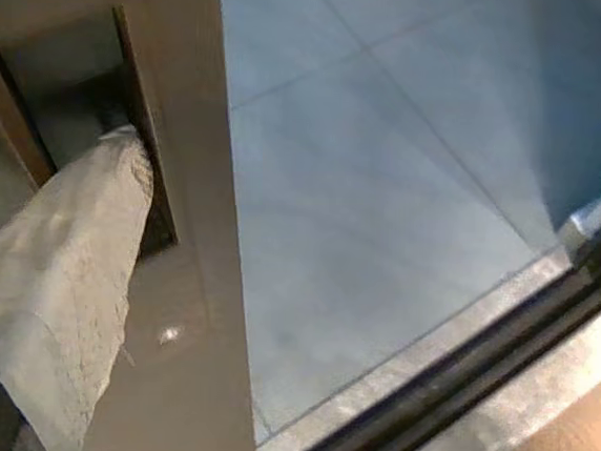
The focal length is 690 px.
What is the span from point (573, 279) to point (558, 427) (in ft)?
0.90

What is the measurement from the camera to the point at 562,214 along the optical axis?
1331 mm

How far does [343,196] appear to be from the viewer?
4.373 feet

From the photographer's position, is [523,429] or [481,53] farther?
[481,53]

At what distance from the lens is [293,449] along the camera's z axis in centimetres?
112.9

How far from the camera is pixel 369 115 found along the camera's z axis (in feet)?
4.65

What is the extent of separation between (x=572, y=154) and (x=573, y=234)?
0.25 metres

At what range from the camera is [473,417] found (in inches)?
44.10

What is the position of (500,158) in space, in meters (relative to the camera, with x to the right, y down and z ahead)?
(0.417, -0.144, 1.384)

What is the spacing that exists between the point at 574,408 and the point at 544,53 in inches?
32.13

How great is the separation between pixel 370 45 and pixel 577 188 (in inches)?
21.61

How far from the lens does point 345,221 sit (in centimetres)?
130.9

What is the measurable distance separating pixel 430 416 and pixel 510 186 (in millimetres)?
506

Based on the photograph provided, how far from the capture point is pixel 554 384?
114.4 cm

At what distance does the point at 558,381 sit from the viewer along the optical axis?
1.15m

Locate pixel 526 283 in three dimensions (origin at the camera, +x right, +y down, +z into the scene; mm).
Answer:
(423, 106, 1249)

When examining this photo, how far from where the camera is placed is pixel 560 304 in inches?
47.45

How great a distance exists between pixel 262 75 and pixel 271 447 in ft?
2.47

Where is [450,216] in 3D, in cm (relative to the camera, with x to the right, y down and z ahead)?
(29.4, -2.2, 132.3)
